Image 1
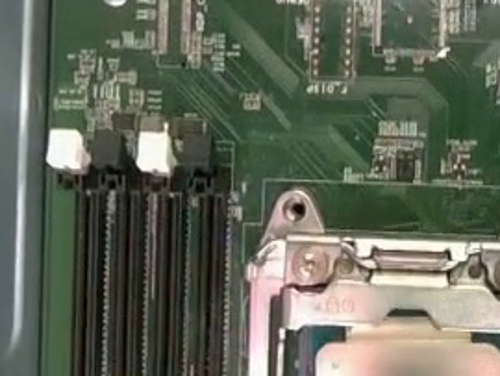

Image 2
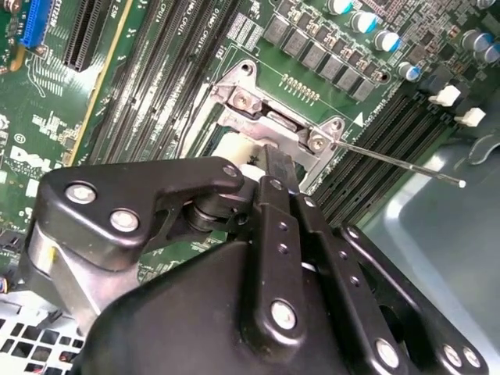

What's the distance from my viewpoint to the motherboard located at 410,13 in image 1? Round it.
17 cm
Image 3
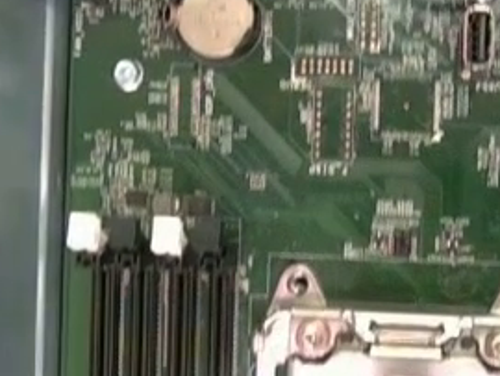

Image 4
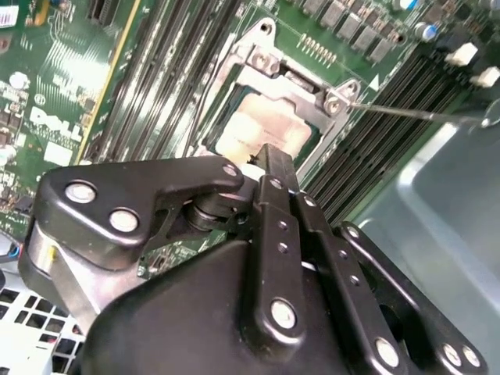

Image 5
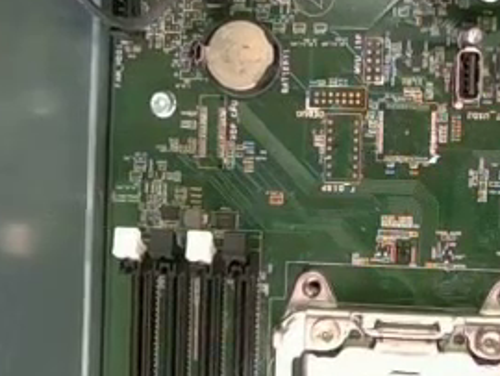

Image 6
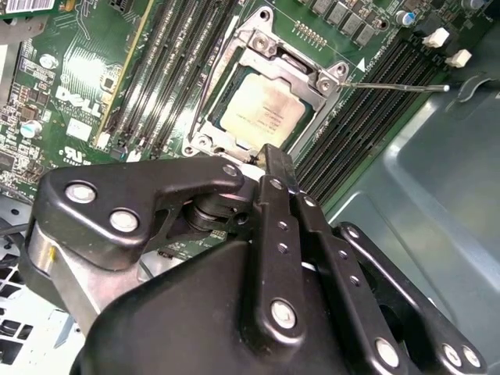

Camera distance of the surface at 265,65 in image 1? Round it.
18 cm
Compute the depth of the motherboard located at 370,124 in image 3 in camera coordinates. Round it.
18 cm
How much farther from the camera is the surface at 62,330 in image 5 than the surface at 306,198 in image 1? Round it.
3 cm
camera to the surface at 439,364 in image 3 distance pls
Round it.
17 cm
